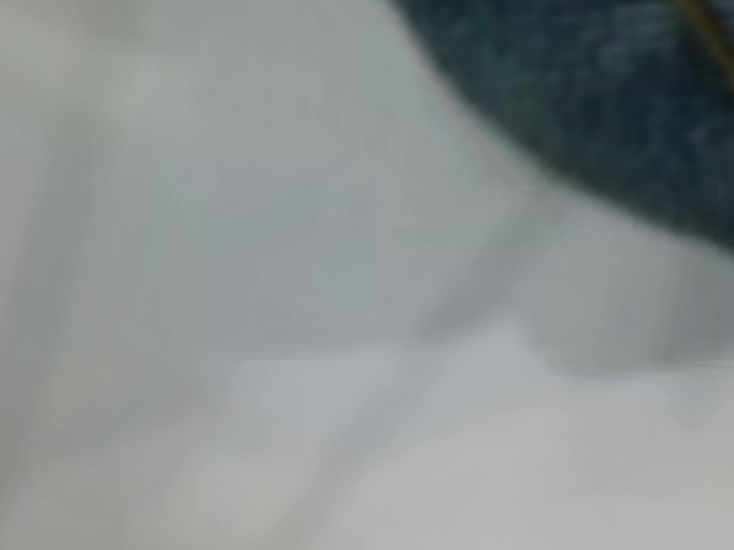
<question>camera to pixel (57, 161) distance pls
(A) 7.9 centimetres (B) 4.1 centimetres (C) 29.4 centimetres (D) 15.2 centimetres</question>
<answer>(D)</answer>
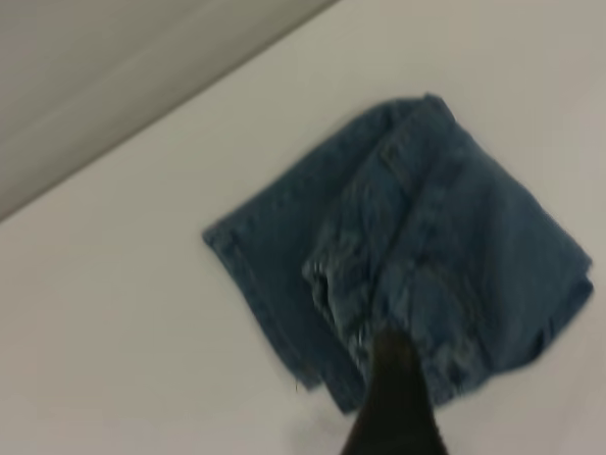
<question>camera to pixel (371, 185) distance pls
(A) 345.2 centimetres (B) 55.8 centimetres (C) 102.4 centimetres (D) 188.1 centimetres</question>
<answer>(B)</answer>
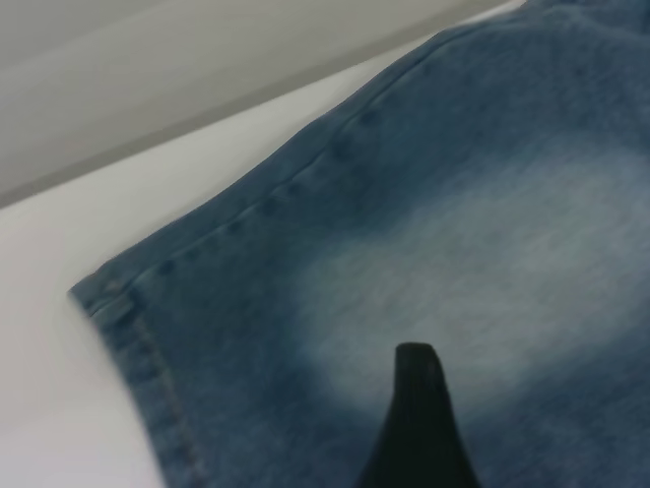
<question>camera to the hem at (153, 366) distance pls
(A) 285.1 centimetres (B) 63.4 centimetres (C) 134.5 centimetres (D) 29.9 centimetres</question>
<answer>(D)</answer>
